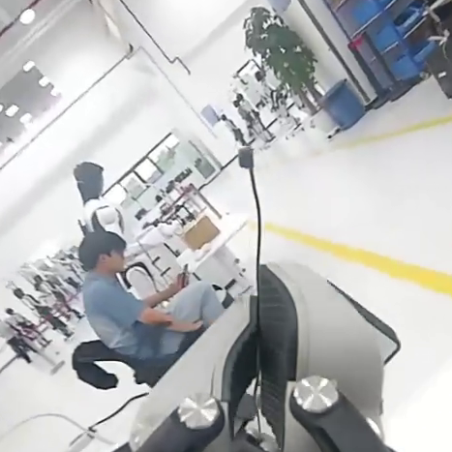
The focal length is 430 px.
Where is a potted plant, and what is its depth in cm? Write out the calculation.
Pixel: (272, 42)
Edges: (246, 18), (316, 88)
Span in the image = sqrt((316 - 246)^2 + (88 - 18)^2) = 99 px
Physical span ≈ 121.4 cm
Depth = focal length * physical span / span in the image = 430 * 121.4 / 99 = 527.3 cm
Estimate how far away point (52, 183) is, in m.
6.514
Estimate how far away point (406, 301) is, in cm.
207.5
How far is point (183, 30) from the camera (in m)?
6.643
